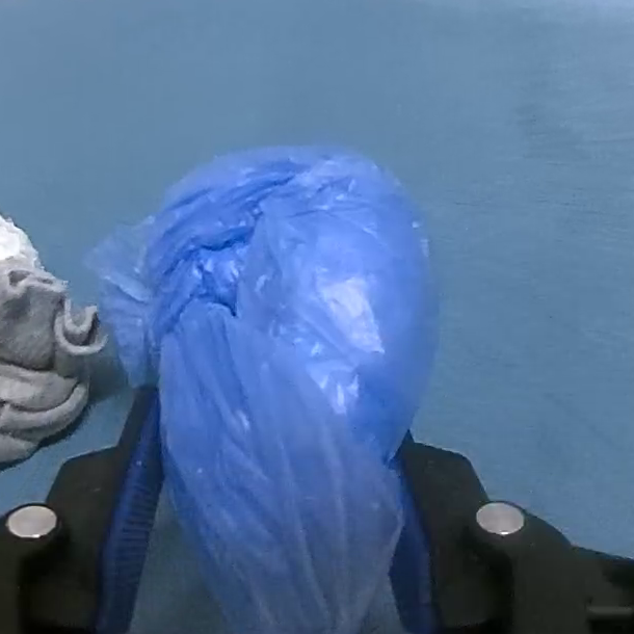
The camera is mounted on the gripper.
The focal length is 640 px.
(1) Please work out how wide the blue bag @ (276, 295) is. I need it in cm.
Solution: 4.8
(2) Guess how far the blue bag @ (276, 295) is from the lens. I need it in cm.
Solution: 10.5
